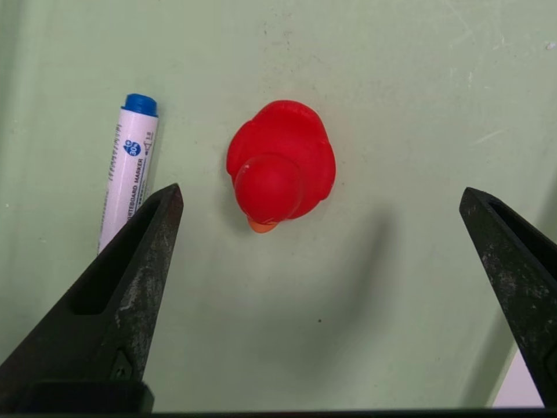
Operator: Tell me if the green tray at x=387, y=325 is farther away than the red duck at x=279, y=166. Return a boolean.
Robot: True
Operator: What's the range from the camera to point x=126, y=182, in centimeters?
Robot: 16.9
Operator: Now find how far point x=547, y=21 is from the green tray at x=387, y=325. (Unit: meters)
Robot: 0.149
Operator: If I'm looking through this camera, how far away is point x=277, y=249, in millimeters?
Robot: 179
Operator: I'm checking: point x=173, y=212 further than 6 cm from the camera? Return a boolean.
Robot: True
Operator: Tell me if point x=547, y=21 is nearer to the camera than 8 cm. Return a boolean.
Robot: False
